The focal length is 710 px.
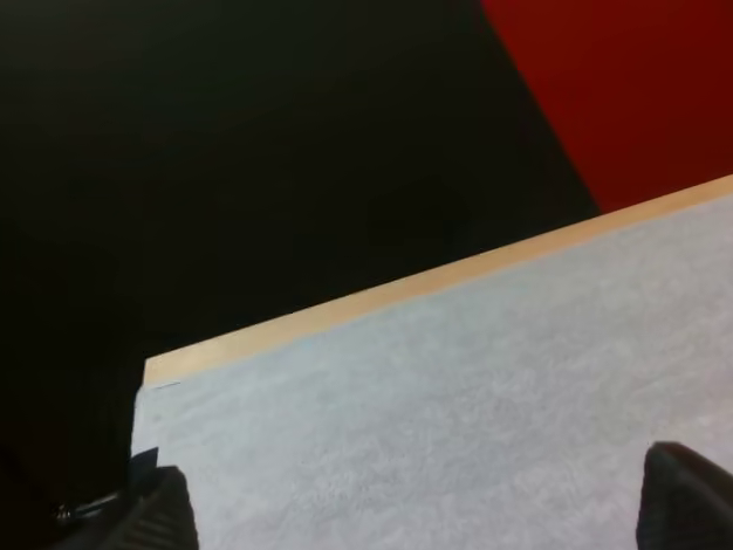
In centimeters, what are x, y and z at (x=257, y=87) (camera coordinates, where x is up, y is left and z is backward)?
(23.8, 13.9, -91.6)

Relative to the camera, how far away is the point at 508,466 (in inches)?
21.20

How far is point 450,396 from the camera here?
609mm

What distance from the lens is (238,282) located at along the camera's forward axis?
107.0cm

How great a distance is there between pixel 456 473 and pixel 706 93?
765mm

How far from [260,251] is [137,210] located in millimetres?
177

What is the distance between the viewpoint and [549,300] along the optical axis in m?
0.669

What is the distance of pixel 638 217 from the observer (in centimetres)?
73.1

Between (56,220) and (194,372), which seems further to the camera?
(56,220)

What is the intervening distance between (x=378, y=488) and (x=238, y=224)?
0.555 metres

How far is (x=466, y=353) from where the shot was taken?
25.31 inches

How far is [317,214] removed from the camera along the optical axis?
102.9cm

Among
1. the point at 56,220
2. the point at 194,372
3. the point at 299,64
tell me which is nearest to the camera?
the point at 194,372

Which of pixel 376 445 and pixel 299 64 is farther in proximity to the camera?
pixel 299 64

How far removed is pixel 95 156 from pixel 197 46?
19.7 centimetres

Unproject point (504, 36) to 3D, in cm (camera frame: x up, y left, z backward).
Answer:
(30.9, -17.9, -93.5)

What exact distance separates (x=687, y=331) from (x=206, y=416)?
1.421 ft

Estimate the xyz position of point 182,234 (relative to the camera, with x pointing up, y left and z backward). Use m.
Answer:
(0.057, 0.259, -1.012)

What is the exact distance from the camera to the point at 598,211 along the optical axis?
3.670 ft

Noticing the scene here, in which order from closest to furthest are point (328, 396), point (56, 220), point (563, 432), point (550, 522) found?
point (550, 522) → point (563, 432) → point (328, 396) → point (56, 220)

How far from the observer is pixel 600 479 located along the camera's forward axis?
510 millimetres

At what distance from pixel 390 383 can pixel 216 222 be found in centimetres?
47.1

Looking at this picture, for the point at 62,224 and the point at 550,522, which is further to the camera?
the point at 62,224
